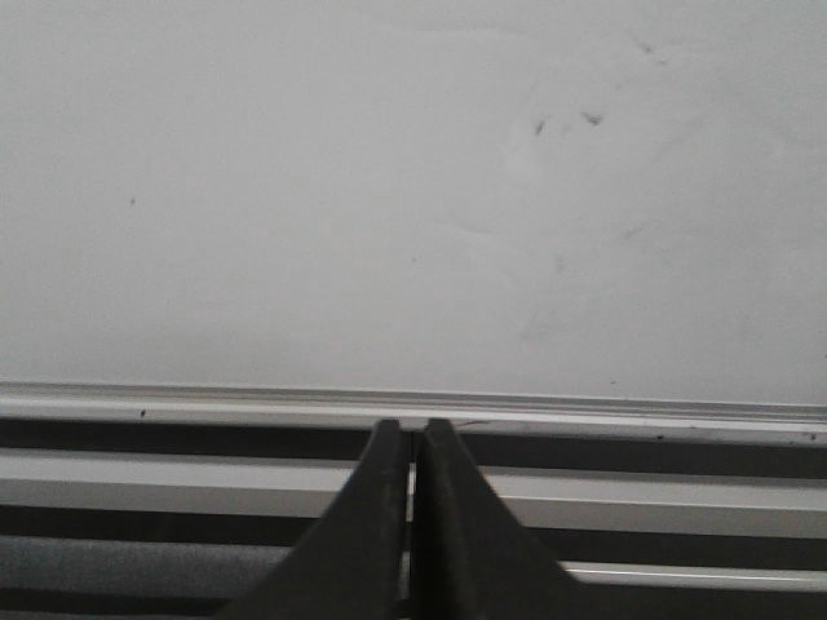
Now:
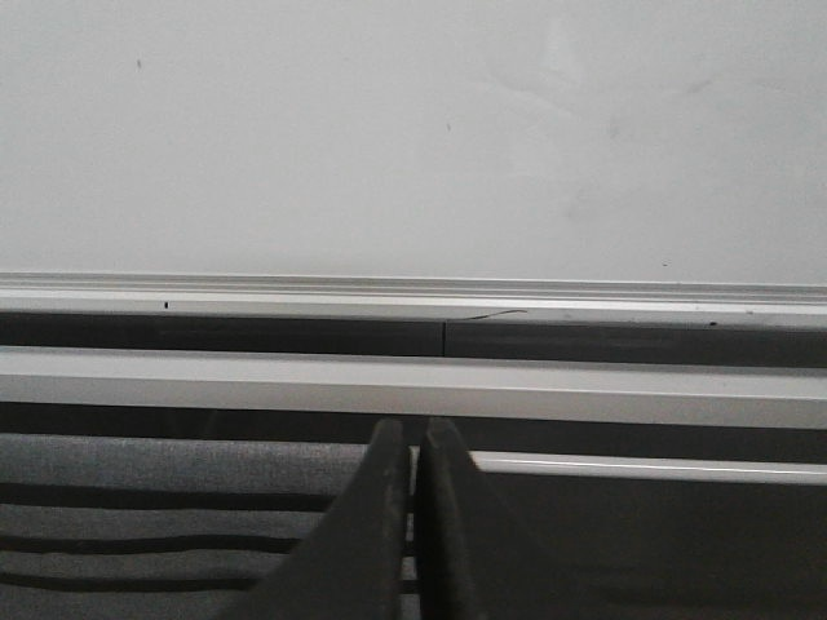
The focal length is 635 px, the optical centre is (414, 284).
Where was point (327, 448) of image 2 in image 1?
hidden
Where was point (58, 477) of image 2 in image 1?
[24, 580]
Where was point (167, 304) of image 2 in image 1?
[143, 412]
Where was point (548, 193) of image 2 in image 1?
[504, 317]
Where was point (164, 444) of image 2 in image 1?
[132, 548]
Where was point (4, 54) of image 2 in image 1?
[6, 188]
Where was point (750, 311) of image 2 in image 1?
[693, 426]
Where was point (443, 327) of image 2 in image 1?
[409, 436]
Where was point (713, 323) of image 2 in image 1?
[661, 437]
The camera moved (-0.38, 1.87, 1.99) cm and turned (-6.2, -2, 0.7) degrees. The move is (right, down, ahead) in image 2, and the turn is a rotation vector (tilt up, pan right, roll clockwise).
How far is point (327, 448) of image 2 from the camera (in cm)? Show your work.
In image 1: hidden, so can't triangulate
Depth by eye ≈ 32.9 cm
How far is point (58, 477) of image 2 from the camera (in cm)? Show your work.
In image 1: (24, 580)
Lens distortion: small
Without the rotation = (24, 580) rotated by (6.2, 2, -0.7) degrees = (73, 499)
Shift in y = 499 - 477 = 22 px
Pixels from centre = 499 - 284 = 215 px
Depth = (focal length × move down - pixels from centre × move ahead) / shift = (635 × 1.87 - 215 × 1.99) / 22 = (1187.45 - 427.85) / 22 = 759.6 / 22 = 34.5 cm
